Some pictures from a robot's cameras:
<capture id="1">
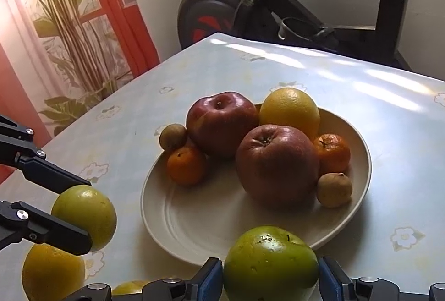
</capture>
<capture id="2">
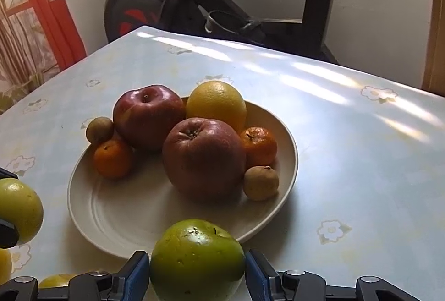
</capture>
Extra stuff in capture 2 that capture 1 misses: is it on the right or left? right
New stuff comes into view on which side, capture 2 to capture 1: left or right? left
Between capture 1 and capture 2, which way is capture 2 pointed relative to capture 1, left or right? right
